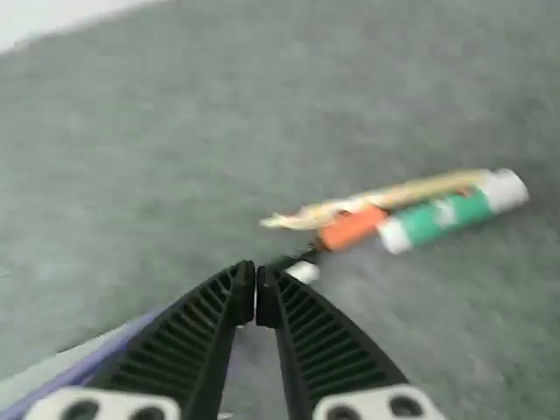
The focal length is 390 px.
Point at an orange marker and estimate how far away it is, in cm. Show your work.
Pixel: (348, 227)
Edge pixels: (322, 242), (383, 211)
Apparent size = √((383 - 322)² + (242 - 211)²) = 68 px
Actual size ≈ 4.5 cm
Distance = focal length · actual size / apparent size = 390 · 4.5 / 68 = 25.8 cm
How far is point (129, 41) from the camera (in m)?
0.393
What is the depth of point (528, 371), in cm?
21.1
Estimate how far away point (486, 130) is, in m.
0.254
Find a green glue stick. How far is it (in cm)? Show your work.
Pixel: (415, 227)
Edge pixels: (446, 196), (459, 227)
Apparent size = √((459 - 446)² + (227 - 196)²) = 34 px
Actual size ≈ 2.1 cm
Distance = focal length · actual size / apparent size = 390 · 2.1 / 34 = 24.1 cm
